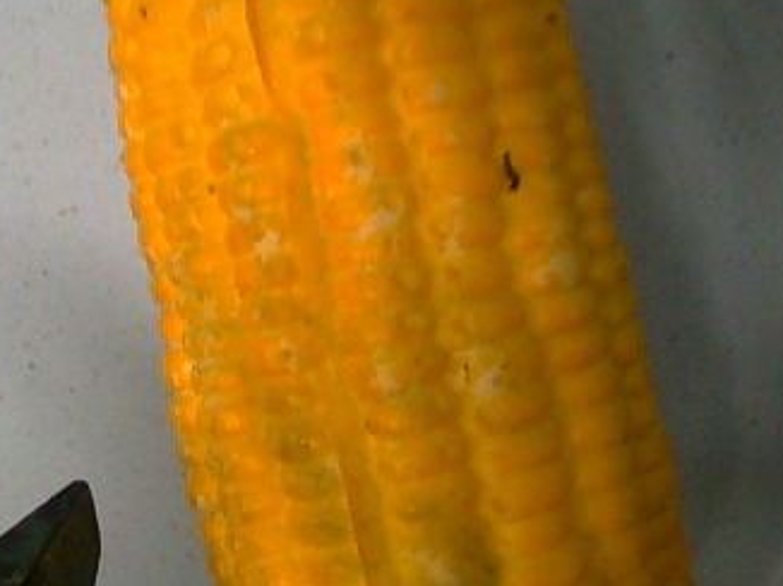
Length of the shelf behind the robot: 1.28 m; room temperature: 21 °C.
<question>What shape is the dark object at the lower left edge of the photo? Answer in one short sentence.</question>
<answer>It tapers to a blunt, angled tip.</answer>
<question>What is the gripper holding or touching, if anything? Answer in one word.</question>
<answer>Nothing</answer>
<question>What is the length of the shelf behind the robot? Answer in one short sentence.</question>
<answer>The shelf behind the robot is 1.28 m long.</answer>
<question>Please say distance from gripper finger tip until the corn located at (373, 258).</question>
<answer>The Euclidean distance from the gripper fingertips to the corn located at (373, 258) is 34 mm.</answer>
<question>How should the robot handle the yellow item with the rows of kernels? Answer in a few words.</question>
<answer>Grip gently around its sides.</answer>
